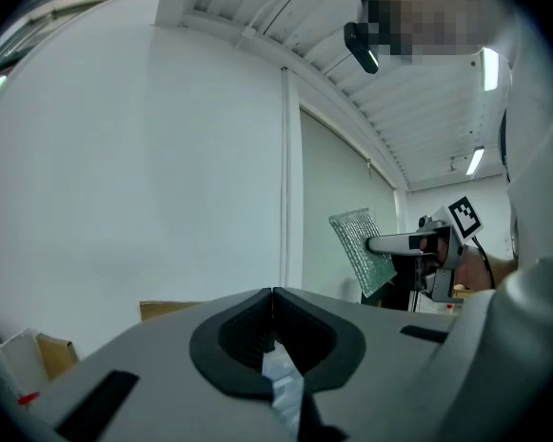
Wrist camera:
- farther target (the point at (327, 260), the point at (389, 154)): The point at (389, 154)
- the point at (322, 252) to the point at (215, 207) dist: 0.908 m
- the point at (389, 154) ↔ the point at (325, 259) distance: 2.359 m
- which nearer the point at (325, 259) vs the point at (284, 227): The point at (284, 227)
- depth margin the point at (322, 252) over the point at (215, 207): 0.596 m
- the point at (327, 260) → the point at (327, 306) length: 1.191 m
